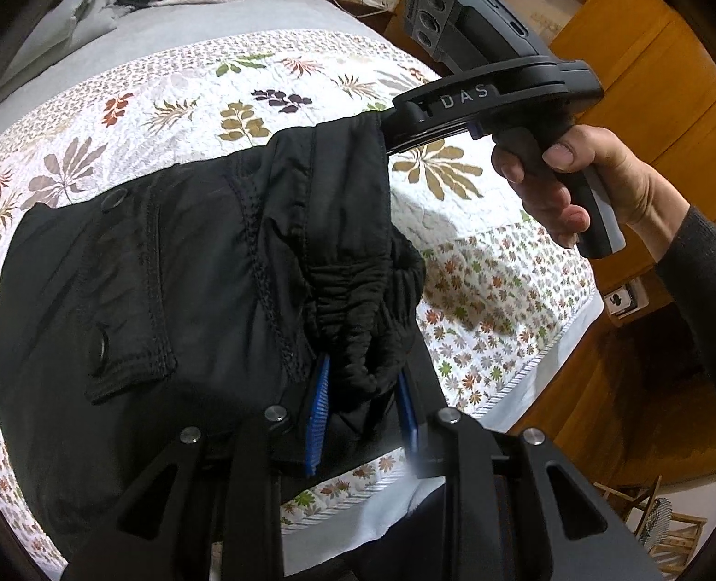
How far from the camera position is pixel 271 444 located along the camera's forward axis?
6.8cm

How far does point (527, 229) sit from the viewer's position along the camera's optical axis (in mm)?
334

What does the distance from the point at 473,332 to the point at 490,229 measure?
138 mm

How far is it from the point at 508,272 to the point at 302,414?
0.935 feet

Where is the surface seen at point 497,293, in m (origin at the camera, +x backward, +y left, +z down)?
(-0.270, -0.145, 0.003)

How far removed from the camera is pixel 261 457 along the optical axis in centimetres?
6.0

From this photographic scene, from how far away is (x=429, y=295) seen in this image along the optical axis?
9.50 inches

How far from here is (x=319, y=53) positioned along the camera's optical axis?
405 mm

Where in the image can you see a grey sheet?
(176, 24)

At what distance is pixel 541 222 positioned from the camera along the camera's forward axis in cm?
15.8

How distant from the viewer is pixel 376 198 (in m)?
0.130

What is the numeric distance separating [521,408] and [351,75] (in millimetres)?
548

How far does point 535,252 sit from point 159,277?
1.315 feet

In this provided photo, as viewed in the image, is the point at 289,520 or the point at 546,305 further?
the point at 546,305

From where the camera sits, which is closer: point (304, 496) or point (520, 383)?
point (304, 496)

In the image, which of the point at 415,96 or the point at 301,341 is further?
the point at 301,341

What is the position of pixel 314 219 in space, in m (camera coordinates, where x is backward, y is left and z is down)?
(-0.131, 0.020, -0.034)

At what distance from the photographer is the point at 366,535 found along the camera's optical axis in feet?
0.541
